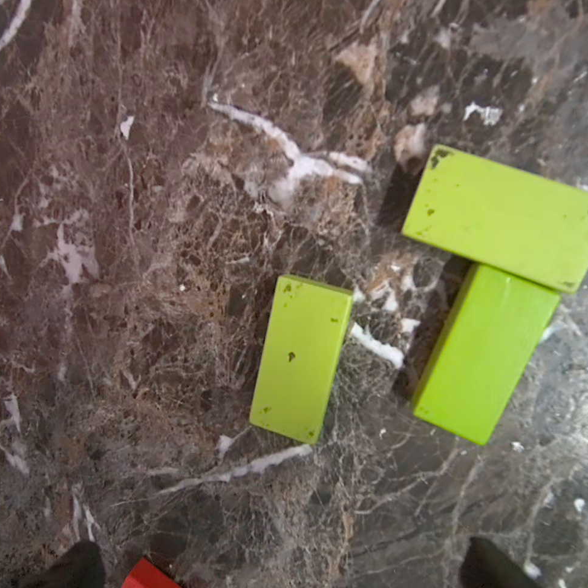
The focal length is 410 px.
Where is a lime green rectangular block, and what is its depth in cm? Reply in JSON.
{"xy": [503, 309], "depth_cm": 14.2}
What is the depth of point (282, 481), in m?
0.190
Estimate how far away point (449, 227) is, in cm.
14.1
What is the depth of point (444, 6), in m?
0.143
